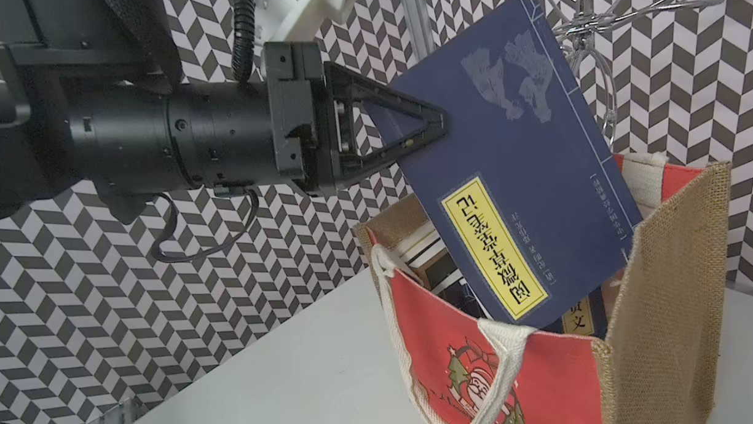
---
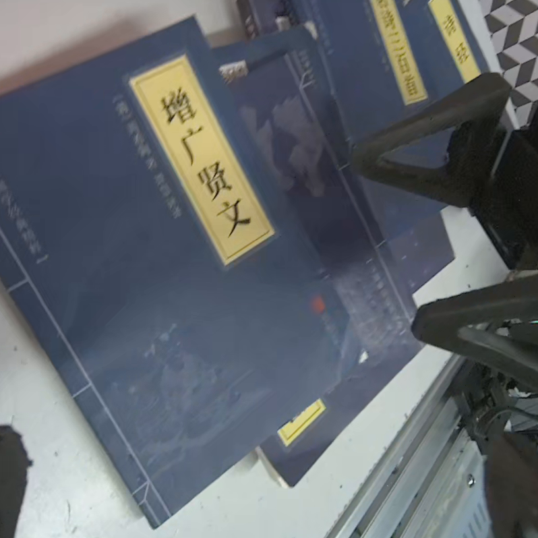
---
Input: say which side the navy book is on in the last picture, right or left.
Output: Left.
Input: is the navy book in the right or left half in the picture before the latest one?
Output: Right.
